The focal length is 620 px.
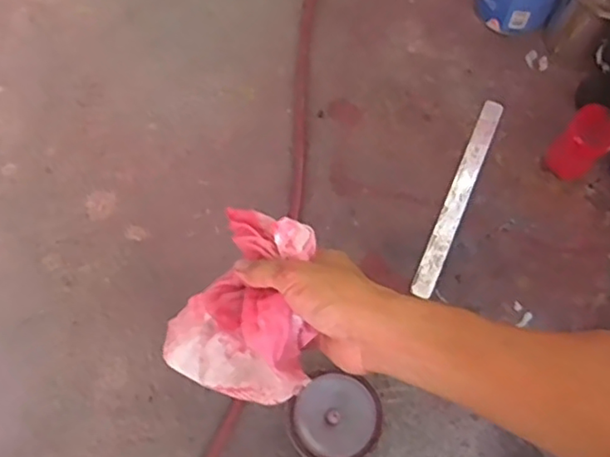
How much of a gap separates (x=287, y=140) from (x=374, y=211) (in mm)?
154

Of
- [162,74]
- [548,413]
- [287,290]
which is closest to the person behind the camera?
[548,413]

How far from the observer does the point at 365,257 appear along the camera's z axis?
764 millimetres

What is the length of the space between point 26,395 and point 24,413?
0.068 ft

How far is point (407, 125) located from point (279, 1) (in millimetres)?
275

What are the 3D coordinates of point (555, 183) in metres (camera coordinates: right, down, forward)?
(0.320, -0.058, 0.789)

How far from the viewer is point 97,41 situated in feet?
2.893

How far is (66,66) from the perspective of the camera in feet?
2.855

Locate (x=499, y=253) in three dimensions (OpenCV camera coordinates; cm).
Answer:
(24.3, 3.1, 76.9)

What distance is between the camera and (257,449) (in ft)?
2.260

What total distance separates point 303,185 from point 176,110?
21.5cm

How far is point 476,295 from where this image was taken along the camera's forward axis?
29.50 inches

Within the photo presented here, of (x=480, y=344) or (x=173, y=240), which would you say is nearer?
(x=480, y=344)

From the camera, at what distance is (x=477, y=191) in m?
0.792

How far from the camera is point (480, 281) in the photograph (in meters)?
0.755

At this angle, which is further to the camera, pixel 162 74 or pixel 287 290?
pixel 162 74

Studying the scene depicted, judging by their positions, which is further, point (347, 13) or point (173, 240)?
point (347, 13)

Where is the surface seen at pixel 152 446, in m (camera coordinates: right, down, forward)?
(-0.173, 0.247, 0.698)

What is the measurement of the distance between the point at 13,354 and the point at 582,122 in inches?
28.51

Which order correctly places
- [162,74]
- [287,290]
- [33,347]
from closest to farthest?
[287,290], [33,347], [162,74]

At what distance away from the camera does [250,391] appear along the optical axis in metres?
0.514

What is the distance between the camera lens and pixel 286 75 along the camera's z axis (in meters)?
0.861

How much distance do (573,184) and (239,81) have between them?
465 millimetres
